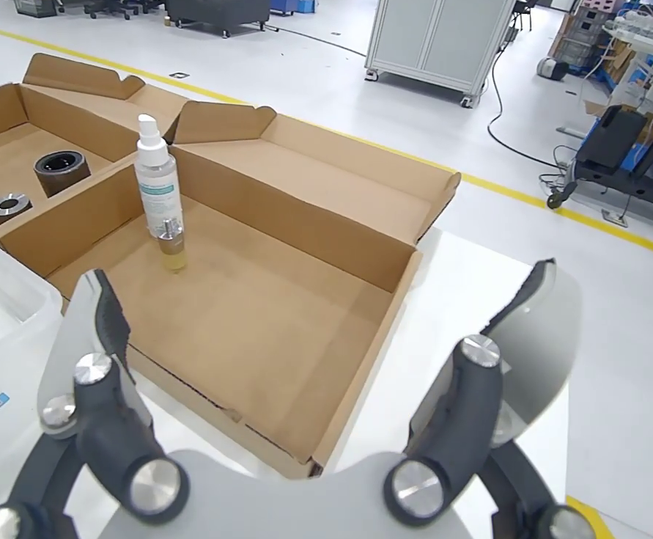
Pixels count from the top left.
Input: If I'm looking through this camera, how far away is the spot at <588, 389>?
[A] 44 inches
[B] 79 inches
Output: [A] 44 inches
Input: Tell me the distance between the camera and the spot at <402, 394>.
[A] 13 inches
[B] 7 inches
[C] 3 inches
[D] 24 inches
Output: [A] 13 inches
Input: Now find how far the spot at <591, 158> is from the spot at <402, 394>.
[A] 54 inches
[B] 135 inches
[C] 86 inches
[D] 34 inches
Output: [C] 86 inches
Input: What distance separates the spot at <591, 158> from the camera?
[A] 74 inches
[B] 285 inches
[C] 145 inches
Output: [A] 74 inches
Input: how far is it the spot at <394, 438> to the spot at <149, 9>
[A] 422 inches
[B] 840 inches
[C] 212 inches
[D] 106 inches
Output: [C] 212 inches
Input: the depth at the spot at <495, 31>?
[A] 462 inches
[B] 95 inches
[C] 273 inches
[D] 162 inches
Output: [B] 95 inches
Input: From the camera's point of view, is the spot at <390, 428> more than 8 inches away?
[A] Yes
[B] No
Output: [A] Yes
